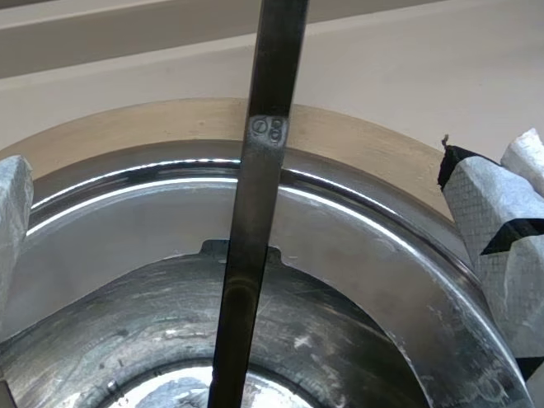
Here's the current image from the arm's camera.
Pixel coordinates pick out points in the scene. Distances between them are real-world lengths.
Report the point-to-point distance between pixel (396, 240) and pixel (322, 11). 14 centimetres.
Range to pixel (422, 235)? 20 centimetres.
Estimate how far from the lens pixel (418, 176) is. 22 centimetres.
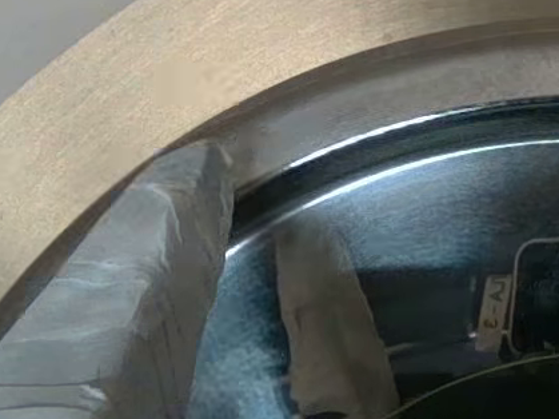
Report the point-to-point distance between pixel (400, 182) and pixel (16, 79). 9 centimetres.
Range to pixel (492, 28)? 14 centimetres.
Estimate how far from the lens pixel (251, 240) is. 13 centimetres.
